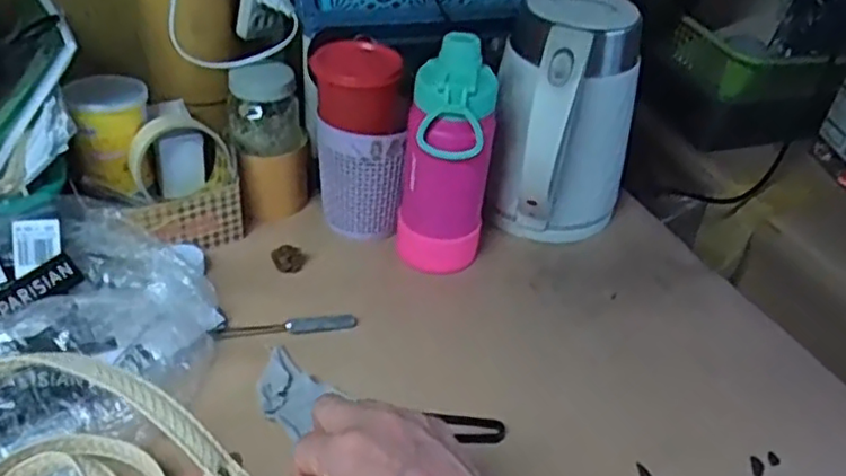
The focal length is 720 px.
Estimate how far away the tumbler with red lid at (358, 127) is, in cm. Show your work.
Edge pixels: (354, 39), (370, 239)
Physical size ≈ 18.4 cm
Apparent size = √((370 − 354)² + (239 − 39)²) = 201 px
Depth = focal length × physical size ÷ apparent size = 720 × 18.4 ÷ 201 = 65.9 cm
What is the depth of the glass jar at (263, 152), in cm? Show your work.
Edge pixels: (252, 64), (283, 218)
Physical size ≈ 14.9 cm
Apparent size = √((283 − 252)² + (218 − 64)²) = 157 px
Depth = focal length × physical size ÷ apparent size = 720 × 14.9 ÷ 157 = 68.3 cm
